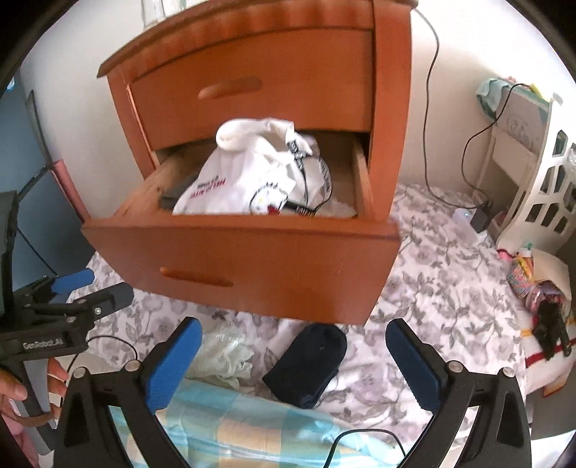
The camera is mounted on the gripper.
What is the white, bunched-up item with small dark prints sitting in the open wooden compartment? printed white cloth
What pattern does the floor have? speckled, stone-like
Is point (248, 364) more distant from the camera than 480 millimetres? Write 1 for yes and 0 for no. 0
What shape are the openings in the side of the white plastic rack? rounded ovals
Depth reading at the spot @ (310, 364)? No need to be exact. approx. 313 millimetres
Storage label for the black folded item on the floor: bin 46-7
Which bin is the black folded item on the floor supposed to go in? bin 46-7
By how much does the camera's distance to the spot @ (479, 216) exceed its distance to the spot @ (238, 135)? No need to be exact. approx. 139 millimetres
